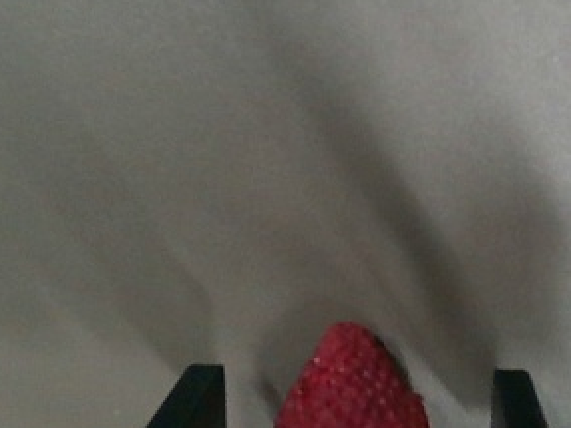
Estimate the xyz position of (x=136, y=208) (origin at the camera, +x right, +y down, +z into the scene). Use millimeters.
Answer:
(-30, -2, 167)

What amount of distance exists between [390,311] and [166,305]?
4.8 cm

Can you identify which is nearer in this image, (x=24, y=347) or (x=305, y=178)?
(x=305, y=178)

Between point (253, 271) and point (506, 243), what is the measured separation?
52 millimetres

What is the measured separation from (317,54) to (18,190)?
70 millimetres

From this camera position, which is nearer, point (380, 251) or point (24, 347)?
point (380, 251)

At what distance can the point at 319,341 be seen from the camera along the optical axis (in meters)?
0.165

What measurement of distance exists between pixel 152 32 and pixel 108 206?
3.7 cm

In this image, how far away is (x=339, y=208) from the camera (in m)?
0.157

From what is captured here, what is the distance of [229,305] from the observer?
168mm

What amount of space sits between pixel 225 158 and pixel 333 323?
4.1 cm

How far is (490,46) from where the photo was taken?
142 mm

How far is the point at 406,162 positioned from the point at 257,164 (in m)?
0.030

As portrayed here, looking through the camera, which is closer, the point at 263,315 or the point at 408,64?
the point at 408,64

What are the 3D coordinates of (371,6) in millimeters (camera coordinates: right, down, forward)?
(16, -40, 145)

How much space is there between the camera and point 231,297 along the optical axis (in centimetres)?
16.7

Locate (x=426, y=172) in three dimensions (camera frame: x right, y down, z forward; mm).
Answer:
(28, -8, 151)

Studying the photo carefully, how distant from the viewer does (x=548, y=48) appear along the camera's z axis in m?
0.139

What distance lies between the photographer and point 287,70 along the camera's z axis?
0.152m

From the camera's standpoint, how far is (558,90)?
0.462ft

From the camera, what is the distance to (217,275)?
167mm
